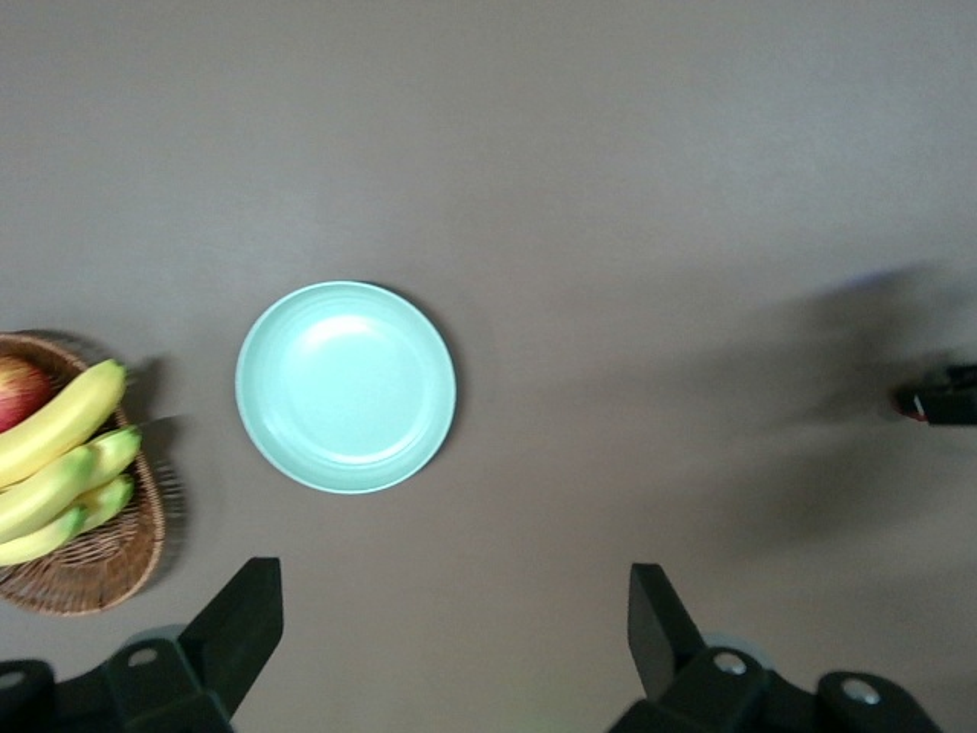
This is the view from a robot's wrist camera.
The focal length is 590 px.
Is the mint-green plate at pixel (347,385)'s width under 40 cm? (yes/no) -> yes
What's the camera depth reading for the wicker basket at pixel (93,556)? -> roughly 58.3 cm
